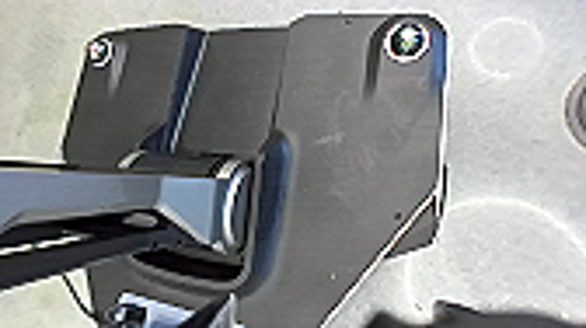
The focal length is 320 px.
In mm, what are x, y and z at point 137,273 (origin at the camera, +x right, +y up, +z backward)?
(-237, -169, -482)

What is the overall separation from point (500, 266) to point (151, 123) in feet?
2.31

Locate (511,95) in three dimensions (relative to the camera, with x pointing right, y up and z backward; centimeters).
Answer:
(43.7, 13.6, -62.9)

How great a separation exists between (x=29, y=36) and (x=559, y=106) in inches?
57.62

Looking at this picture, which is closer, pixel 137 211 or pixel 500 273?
pixel 137 211

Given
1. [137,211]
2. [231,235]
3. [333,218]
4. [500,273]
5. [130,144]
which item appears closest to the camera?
[137,211]

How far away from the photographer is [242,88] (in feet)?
1.72

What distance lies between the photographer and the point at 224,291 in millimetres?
420

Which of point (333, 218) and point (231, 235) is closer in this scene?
point (231, 235)

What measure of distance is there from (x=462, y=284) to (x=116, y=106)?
2.437 ft

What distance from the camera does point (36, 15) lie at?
1.01 meters

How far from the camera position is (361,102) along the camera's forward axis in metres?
0.43

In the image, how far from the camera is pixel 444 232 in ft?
2.11

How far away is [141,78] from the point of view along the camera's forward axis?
55.6cm

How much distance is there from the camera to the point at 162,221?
1.042ft

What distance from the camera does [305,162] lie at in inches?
16.89

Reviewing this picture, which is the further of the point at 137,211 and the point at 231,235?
the point at 231,235

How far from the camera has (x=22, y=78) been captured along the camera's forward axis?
1.02 meters

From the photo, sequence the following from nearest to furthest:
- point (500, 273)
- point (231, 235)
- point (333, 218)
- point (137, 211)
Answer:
point (137, 211) < point (231, 235) < point (333, 218) < point (500, 273)

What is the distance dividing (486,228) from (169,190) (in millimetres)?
610

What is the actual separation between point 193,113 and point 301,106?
20.5 cm

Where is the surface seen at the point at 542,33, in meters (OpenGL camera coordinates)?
(0.488, 0.256, -0.614)

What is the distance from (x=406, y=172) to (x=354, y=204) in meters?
0.08
